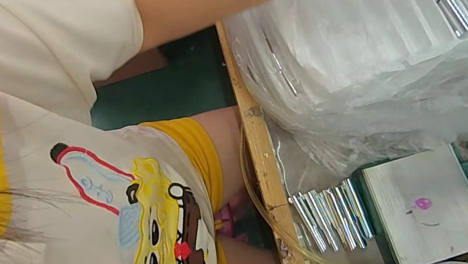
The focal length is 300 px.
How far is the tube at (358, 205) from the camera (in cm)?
39.8
